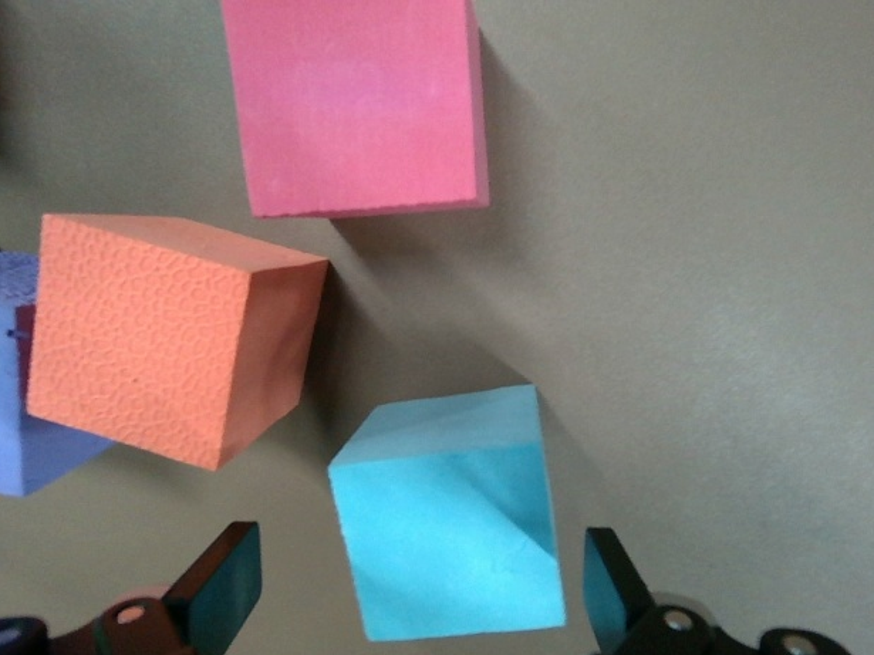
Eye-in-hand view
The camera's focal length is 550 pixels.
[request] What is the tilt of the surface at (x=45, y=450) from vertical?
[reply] 1°
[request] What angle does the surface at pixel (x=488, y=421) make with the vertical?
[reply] 1°
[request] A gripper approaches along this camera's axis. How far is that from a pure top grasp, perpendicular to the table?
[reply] 13°
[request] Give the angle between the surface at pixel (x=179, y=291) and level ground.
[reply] 1°
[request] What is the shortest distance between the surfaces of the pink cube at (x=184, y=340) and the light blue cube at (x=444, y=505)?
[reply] 1.1 inches
